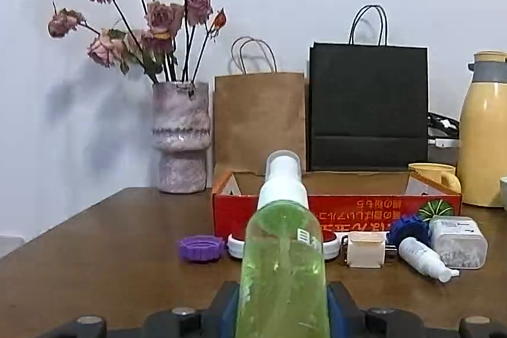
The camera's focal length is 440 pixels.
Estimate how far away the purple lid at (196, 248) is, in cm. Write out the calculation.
Physical size ~ 5.2 cm
Edges: (178, 248), (223, 248)
Size in pixels = 223 - 178 = 45 px
Depth = focal length * physical size / size in pixels = 440 * 5.2 / 45 = 50.8 cm
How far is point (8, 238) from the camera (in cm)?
104.8
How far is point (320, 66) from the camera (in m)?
0.888
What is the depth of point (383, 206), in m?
0.546
